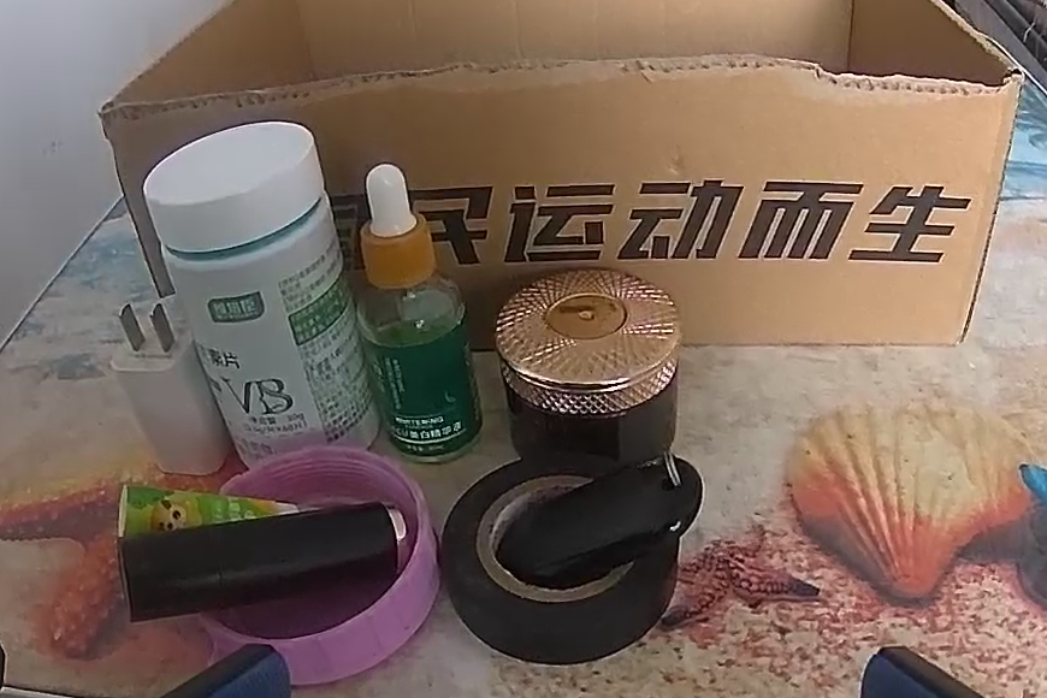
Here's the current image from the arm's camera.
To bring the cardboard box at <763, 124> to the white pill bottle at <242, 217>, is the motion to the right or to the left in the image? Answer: left
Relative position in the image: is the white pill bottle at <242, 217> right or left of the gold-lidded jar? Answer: left
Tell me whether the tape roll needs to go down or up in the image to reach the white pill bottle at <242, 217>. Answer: up
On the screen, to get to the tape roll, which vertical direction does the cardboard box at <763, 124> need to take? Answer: down
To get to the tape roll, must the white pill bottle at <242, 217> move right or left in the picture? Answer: right
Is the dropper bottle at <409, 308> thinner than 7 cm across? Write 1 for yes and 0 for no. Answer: 1
